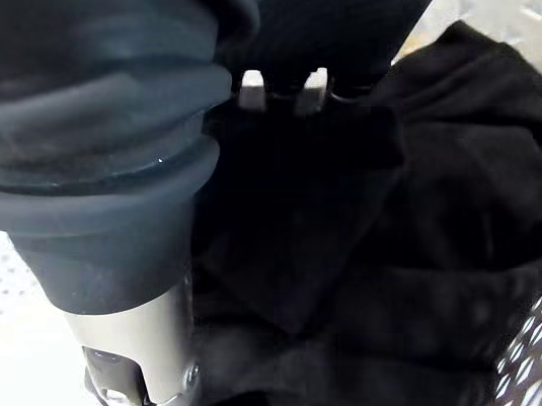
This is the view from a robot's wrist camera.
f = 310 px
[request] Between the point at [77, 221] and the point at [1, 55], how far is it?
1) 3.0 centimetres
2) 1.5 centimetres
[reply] 1
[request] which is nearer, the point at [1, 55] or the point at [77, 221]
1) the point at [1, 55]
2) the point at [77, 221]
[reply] 1
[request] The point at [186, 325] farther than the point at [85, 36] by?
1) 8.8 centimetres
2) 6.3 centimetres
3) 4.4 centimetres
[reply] 3
